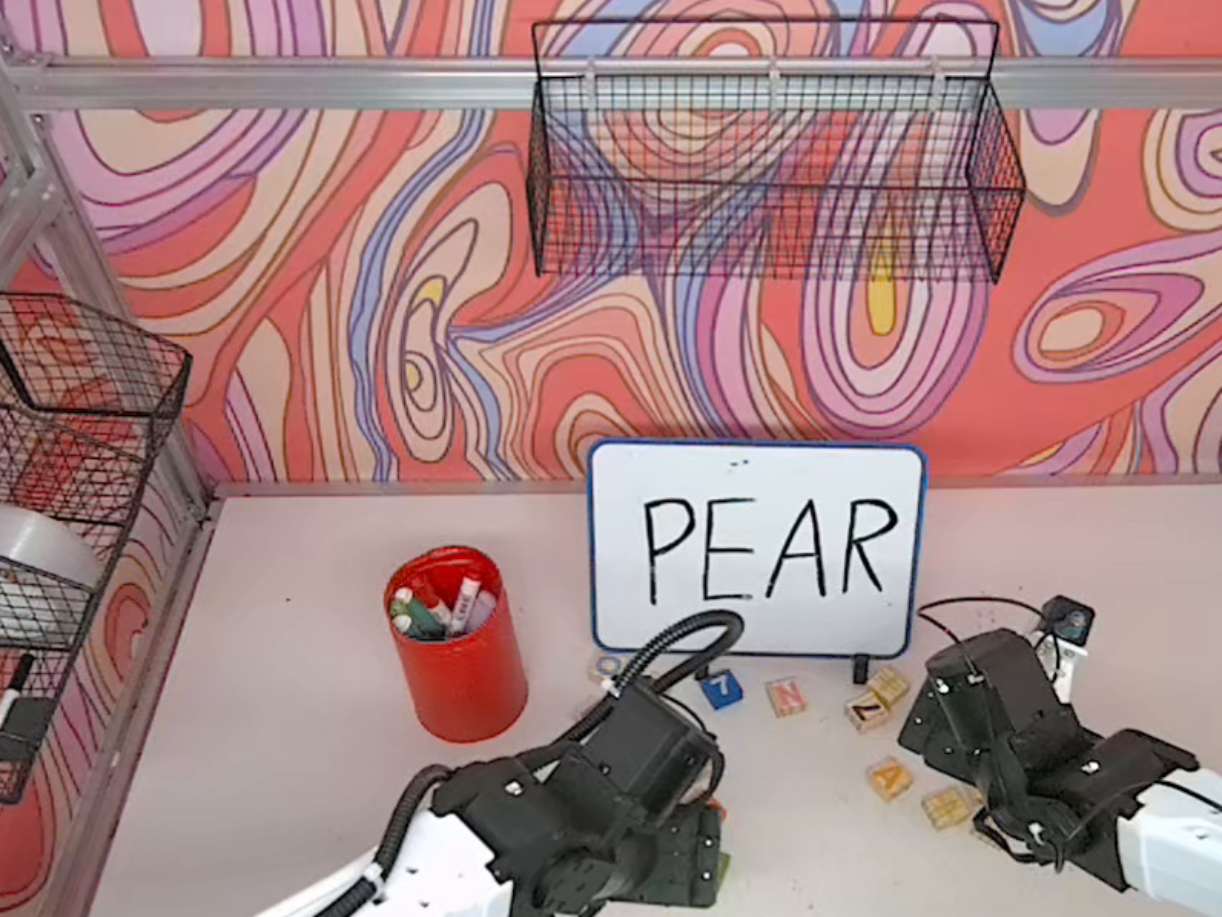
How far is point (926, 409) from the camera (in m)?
1.21
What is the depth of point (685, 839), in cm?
72.6
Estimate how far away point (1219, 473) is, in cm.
127.1
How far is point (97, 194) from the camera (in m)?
0.99
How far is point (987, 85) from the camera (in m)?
0.89
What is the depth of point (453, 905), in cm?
51.8
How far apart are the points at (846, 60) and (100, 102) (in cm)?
62.1
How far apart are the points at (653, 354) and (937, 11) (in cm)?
40.4
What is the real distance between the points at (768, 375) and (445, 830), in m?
0.73
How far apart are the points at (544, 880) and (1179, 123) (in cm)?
85.0
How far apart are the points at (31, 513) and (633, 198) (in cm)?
56.1
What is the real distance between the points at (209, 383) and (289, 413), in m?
0.08
